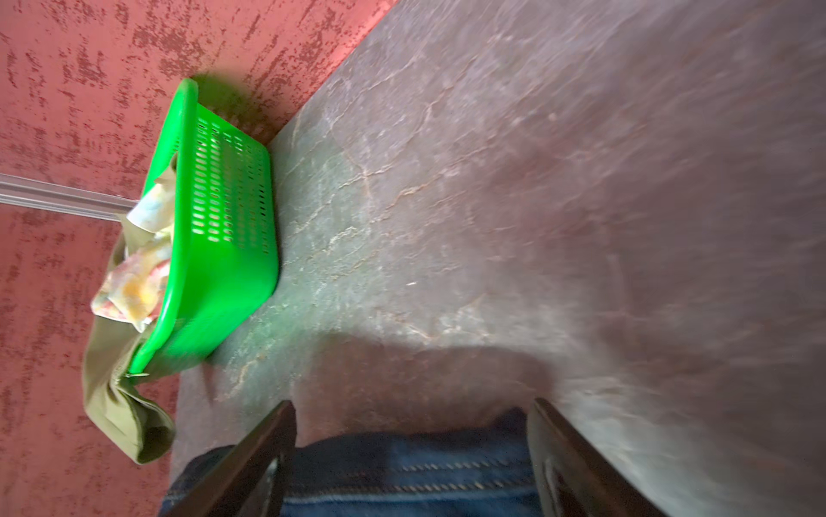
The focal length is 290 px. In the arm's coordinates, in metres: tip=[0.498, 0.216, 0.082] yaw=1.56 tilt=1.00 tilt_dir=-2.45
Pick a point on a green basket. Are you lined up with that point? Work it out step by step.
Green basket: at (225, 255)
Going straight down, the gripper lands at: (498, 386)
Error right in the picture ≈ -0.217 m
Error up in the picture ≈ 0.084 m
Picture right, in the arm's axes = (cos(yaw), sin(yaw)) = (cos(1.56), sin(1.56)) = (0.011, 1.000)
Picture up, in the arm's axes = (-sin(yaw), cos(yaw)) = (-1.000, 0.011)
Move = error right × picture right + error up × picture up = -0.217 × (0.011, 1.000) + 0.084 × (-1.000, 0.011) = (-0.086, -0.216) m
New position = tip + move = (0.498, 0.216) + (-0.086, -0.216) = (0.412, 0.000) m
Distance to move = √((-0.086)² + (-0.216)²) = 0.232 m
Lined up (within 0.02 m)? 0.232 ≥ 0.02, so no
